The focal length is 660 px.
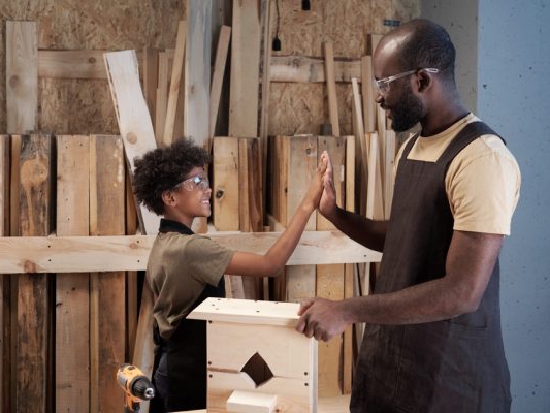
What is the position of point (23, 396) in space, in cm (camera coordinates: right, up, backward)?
(-123, -93, -321)

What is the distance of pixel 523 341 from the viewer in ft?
11.2

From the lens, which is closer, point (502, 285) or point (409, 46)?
point (409, 46)

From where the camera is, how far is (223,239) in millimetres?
3253

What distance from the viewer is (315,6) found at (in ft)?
12.4

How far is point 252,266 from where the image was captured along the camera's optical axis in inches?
97.8

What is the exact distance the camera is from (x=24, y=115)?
3463 millimetres

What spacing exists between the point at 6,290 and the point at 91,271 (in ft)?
1.53

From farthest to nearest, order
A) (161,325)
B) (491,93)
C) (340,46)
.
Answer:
1. (340,46)
2. (491,93)
3. (161,325)

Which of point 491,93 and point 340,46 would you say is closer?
point 491,93

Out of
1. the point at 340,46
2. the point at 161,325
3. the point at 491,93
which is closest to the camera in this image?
the point at 161,325

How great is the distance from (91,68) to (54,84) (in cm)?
22

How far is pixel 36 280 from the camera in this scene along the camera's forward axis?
126 inches

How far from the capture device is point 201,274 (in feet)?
7.81

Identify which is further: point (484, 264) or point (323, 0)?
point (323, 0)

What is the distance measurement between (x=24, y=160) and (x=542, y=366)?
2.81m

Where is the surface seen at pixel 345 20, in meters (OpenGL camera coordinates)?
(0.41, 1.08, -3.80)

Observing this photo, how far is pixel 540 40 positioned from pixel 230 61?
5.26 feet

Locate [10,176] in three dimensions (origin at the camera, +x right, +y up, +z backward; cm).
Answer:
(-129, 15, -322)

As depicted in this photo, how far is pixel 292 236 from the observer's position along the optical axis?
101 inches

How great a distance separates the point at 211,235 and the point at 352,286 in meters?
0.81

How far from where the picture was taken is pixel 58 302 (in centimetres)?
325

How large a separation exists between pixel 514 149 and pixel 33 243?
241 centimetres
